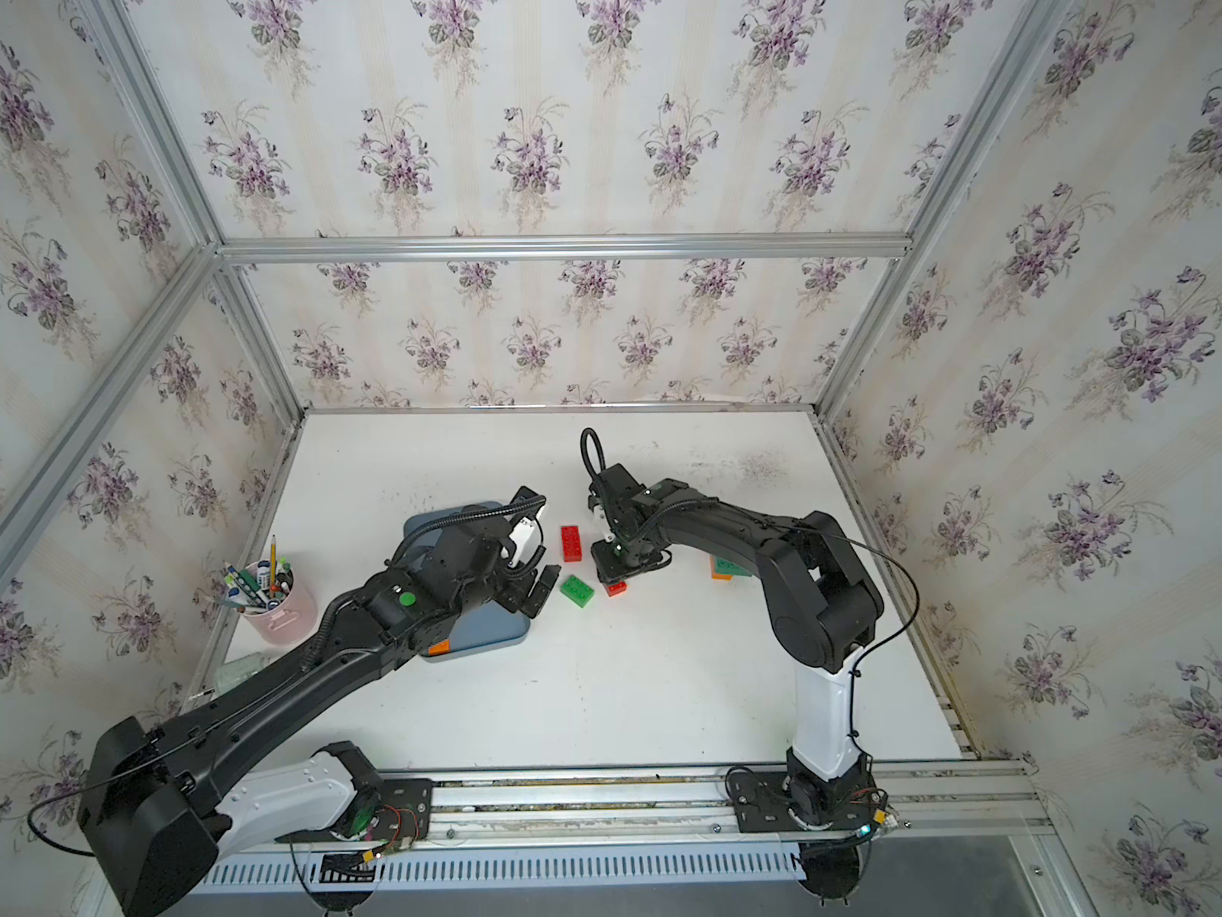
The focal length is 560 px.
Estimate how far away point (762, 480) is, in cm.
112.0
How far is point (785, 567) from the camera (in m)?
0.523
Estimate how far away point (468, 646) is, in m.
0.861
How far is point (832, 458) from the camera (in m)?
1.184
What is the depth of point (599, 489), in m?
0.805
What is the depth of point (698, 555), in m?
1.000
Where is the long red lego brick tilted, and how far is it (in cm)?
(571, 540), 100.7 cm
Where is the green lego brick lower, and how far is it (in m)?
(573, 588), 0.944 m
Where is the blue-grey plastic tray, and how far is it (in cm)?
(484, 624), 91.1 cm
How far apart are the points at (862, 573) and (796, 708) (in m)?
0.192
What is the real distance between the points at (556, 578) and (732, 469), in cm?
60.2
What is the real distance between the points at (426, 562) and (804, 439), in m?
0.941
